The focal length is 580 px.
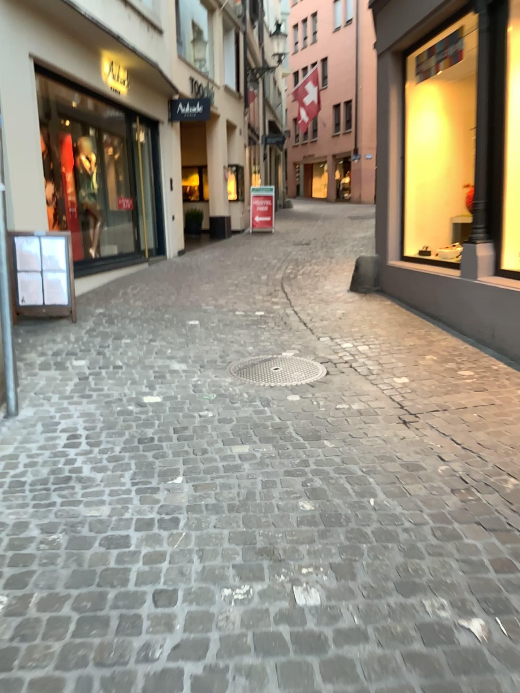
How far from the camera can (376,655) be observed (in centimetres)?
159

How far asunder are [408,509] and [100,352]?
111 inches

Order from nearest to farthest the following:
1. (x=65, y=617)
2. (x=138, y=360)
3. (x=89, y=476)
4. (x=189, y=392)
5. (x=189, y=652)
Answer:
(x=189, y=652) → (x=65, y=617) → (x=89, y=476) → (x=189, y=392) → (x=138, y=360)

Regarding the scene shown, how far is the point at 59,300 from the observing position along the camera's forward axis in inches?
187

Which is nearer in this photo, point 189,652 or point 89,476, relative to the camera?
point 189,652

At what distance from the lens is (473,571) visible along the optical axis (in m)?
1.95

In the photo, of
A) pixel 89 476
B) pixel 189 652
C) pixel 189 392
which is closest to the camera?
pixel 189 652

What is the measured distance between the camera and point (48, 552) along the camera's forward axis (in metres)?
2.02

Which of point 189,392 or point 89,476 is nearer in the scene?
point 89,476

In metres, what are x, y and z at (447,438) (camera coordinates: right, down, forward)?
(0.98, 0.52, 3.01)

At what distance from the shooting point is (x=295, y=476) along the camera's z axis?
259cm

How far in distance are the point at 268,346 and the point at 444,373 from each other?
54.6 inches

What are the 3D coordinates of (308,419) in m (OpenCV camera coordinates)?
(0.28, 0.45, 3.25)

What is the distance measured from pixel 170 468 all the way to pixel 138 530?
511 millimetres

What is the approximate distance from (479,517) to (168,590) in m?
1.25

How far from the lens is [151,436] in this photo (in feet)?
9.80

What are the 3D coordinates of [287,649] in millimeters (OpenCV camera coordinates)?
(78, 858, 1601)

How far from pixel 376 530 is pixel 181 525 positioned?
0.73 m

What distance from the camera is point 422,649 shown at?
161cm

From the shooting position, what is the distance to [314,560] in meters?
1.99

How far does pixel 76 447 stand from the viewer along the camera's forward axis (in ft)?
9.36

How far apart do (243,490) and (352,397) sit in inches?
52.3
